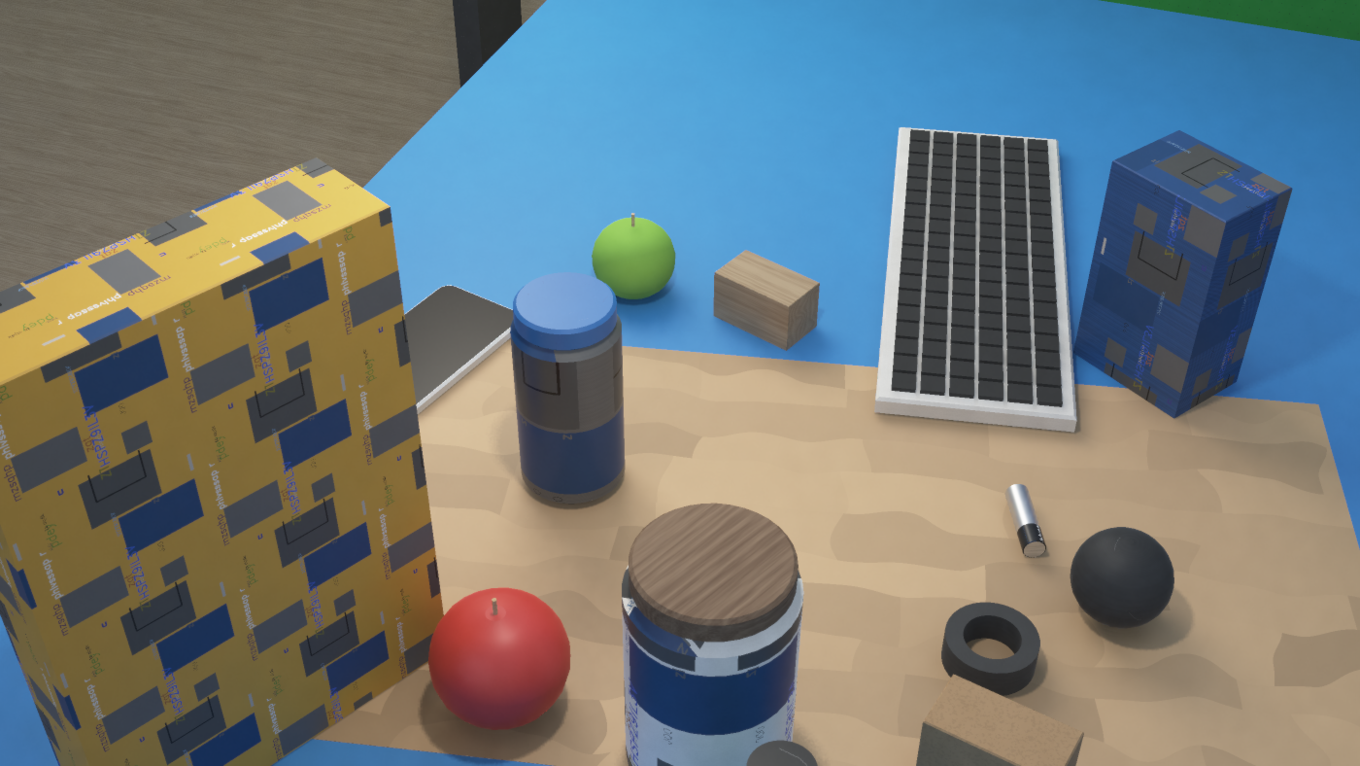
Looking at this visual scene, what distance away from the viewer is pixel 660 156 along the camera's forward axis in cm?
130.3

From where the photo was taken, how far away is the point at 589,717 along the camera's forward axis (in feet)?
2.800

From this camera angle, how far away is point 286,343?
699 millimetres

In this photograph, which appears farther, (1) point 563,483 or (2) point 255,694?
(1) point 563,483

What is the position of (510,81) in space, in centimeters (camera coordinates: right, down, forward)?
(-15.0, -26.6, 140.2)

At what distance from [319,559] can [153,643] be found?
0.293ft

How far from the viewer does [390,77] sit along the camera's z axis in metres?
2.970

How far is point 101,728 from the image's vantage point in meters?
0.729

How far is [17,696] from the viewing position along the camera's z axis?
2.832ft

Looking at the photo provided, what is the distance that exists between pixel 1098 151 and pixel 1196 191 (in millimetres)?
348

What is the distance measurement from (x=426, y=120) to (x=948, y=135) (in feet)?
5.610

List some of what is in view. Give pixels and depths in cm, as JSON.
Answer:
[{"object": "box", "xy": [1178, 270], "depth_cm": 99.5}, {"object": "battery", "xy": [1025, 521], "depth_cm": 95.2}]

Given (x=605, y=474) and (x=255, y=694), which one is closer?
(x=255, y=694)

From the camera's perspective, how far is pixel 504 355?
3.601 feet

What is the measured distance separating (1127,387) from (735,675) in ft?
1.499

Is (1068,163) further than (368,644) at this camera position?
Yes

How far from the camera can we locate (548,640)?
81.9cm

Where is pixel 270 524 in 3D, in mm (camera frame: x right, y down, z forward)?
(-192, 66, 744)
